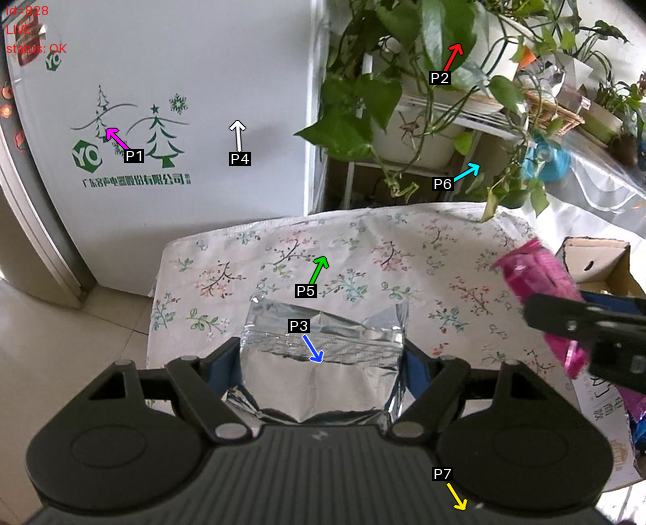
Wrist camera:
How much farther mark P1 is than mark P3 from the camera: 174 mm.
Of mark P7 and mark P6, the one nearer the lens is mark P7.
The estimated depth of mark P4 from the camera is 296 mm.
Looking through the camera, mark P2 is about 181 mm away.
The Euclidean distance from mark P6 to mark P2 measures 387 mm.
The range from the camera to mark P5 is 346 mm.
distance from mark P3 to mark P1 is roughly 404 mm
